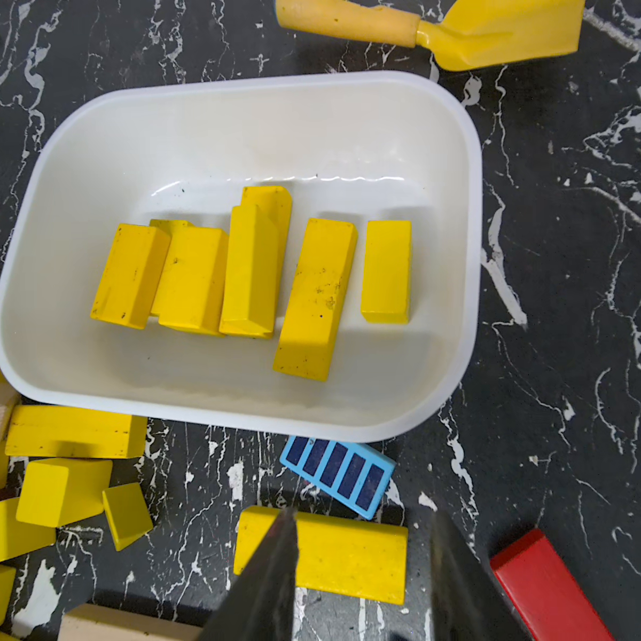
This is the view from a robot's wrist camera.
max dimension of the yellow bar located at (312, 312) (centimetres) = 8.8
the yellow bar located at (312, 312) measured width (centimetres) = 3.1
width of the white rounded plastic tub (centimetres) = 16.2
